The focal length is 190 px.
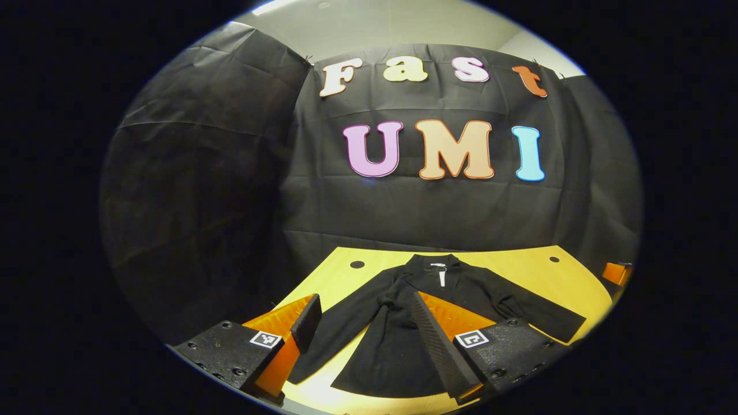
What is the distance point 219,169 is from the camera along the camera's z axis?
471 mm

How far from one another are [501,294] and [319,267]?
1.912ft

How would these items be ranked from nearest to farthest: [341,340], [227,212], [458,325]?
[458,325], [341,340], [227,212]

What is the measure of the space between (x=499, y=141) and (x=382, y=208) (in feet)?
2.162

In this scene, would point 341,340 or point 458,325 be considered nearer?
point 458,325

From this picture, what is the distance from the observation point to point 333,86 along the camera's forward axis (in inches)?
33.17

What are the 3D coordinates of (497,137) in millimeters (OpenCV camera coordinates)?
(561, -358, 595)

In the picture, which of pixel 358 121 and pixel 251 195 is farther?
pixel 358 121

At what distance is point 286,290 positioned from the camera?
0.920 m

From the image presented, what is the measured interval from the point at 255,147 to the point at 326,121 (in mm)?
438

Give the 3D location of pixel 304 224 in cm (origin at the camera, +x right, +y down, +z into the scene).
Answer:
(-34.8, 9.2, 94.7)

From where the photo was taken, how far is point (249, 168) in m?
0.638

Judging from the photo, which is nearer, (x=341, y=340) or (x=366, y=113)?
(x=341, y=340)

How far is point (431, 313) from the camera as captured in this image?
0.326 ft

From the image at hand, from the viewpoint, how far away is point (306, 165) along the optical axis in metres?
0.942

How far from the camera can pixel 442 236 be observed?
2.536 ft

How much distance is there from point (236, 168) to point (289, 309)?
69.4cm

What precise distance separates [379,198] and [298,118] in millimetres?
745

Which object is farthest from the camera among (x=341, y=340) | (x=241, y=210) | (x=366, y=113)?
(x=366, y=113)

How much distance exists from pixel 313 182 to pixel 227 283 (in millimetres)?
709

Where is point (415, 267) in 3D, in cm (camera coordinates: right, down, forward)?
(14.7, 20.8, 53.9)

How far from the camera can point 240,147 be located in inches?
22.08

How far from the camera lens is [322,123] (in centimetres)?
91.0
